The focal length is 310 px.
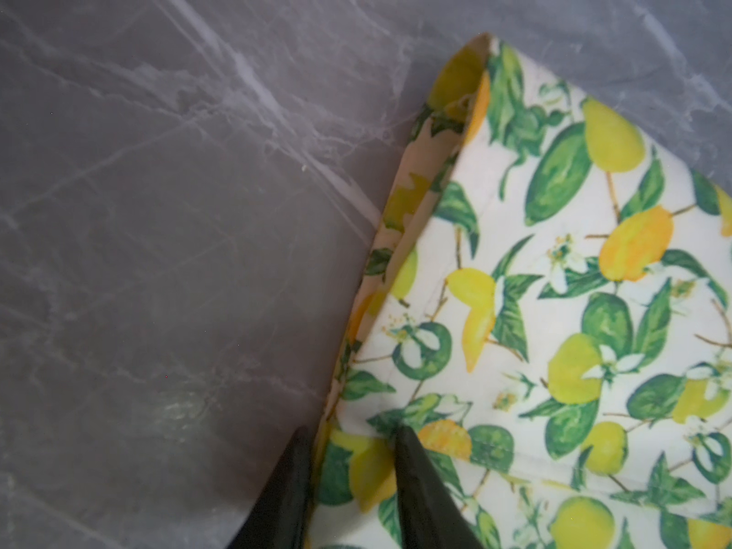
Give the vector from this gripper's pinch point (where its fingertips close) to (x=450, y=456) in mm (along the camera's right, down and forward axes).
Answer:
(30, 3, 1)

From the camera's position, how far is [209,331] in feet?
0.299

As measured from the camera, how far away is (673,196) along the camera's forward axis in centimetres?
9.4

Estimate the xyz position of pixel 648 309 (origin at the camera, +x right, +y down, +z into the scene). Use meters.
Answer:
(0.090, 0.010, 0.102)

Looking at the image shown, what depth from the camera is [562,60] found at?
112 mm

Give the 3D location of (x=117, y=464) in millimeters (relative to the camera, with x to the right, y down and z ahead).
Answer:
(-72, 51, 87)

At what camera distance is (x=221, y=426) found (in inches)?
3.65

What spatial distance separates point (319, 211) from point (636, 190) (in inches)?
3.64

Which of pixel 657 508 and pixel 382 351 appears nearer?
pixel 382 351

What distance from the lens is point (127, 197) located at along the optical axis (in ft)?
0.279

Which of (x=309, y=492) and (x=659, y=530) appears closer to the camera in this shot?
(x=309, y=492)

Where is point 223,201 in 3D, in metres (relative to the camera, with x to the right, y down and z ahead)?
(-0.043, -0.021, 0.090)

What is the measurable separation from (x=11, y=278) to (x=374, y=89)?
11.6 cm

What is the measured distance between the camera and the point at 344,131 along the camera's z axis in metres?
0.097

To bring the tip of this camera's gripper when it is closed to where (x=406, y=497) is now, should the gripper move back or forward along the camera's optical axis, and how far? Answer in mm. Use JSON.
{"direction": "back", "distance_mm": 19}

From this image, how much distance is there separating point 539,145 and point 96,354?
0.131 m

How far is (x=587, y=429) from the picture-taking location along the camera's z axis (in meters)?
0.106

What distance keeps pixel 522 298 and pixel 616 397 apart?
0.052m

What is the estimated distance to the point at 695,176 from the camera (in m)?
0.096

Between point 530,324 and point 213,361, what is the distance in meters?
0.096

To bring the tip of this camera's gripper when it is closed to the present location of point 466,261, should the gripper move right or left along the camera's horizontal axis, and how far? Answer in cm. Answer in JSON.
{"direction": "right", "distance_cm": 3.1}

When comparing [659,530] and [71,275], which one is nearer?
[71,275]

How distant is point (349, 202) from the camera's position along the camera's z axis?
98mm

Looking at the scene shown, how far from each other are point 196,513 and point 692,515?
176mm

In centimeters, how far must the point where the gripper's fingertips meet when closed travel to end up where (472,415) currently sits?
3.8
